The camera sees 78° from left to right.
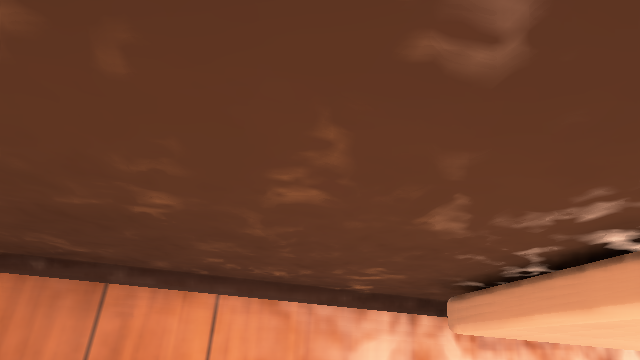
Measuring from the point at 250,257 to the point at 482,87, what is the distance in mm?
301

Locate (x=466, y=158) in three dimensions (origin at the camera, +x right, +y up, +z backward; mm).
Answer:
(66, 10, -179)

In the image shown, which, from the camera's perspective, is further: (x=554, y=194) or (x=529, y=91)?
(x=554, y=194)

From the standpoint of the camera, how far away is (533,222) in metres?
0.247

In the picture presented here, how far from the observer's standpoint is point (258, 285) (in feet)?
1.655

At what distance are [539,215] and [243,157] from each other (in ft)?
0.575

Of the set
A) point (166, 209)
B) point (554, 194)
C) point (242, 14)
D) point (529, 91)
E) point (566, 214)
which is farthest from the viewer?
point (166, 209)

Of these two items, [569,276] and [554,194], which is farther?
[569,276]

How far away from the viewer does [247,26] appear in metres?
0.116

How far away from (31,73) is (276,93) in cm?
8.8

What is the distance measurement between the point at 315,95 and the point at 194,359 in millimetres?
424

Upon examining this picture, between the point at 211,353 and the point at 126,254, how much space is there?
0.157 meters

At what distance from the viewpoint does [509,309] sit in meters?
0.346

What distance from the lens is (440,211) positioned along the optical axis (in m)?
0.241

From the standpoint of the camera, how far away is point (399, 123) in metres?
0.157

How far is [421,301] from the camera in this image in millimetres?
544

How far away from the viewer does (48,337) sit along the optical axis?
439 mm

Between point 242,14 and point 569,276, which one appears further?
point 569,276

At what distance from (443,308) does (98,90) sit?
1.709 ft

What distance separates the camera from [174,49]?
12.7 centimetres

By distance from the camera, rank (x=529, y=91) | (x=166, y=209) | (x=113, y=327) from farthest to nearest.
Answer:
(x=113, y=327) > (x=166, y=209) > (x=529, y=91)

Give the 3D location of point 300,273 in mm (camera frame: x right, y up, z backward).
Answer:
(-22, -104, -442)

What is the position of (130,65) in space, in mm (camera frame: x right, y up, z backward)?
(-65, 39, -136)
